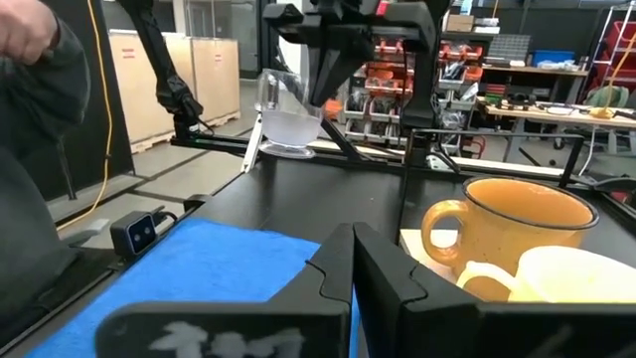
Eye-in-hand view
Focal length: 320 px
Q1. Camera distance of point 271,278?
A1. Roughly 0.387 m from the viewpoint.

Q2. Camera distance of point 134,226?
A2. Roughly 0.410 m from the viewpoint.

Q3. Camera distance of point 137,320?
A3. Roughly 0.034 m from the viewpoint.

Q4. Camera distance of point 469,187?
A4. Roughly 0.333 m from the viewpoint.

